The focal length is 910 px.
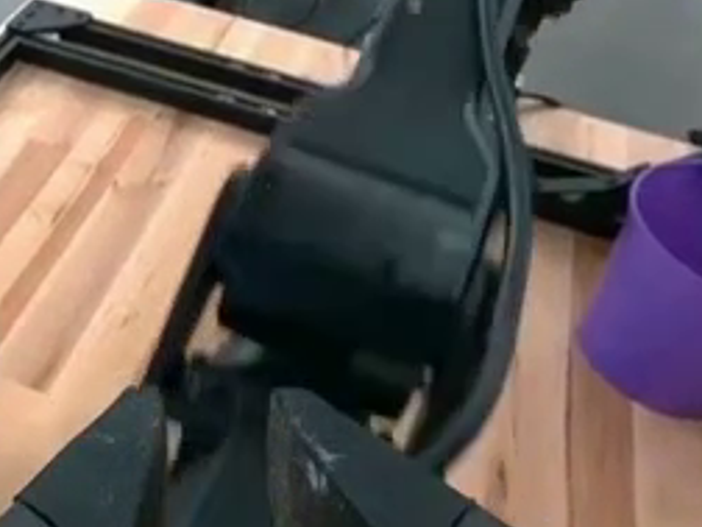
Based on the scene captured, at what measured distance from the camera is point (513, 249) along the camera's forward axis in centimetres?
25.8

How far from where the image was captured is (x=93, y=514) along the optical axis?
0.069 metres

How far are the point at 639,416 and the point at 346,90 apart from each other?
1.465 feet

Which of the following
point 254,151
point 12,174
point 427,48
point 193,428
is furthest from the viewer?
point 254,151

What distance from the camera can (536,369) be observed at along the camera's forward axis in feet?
2.157

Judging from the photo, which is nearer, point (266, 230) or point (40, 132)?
point (266, 230)

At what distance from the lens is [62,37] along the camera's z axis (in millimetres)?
800

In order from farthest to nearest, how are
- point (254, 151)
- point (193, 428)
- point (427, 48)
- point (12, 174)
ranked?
point (254, 151), point (12, 174), point (427, 48), point (193, 428)

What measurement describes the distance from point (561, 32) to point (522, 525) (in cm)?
276.3

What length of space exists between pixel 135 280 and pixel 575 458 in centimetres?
30.7

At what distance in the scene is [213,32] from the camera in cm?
88.2

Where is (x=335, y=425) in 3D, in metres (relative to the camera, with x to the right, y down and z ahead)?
(-0.002, 0.017, 0.094)

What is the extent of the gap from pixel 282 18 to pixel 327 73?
1.745 m

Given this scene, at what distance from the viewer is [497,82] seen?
0.285 metres

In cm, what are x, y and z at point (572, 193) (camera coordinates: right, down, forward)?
(17.0, -5.6, 78.0)

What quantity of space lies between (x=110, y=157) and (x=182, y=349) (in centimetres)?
49.7

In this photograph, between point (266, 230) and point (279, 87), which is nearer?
point (266, 230)

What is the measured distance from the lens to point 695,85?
9.889 ft

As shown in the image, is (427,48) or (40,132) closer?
(427,48)

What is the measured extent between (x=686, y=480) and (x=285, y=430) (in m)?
0.575

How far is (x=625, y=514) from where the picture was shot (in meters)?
0.585

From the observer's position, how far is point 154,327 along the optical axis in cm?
59.1

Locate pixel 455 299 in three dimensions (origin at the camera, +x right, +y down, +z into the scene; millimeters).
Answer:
(24, 9, 233)
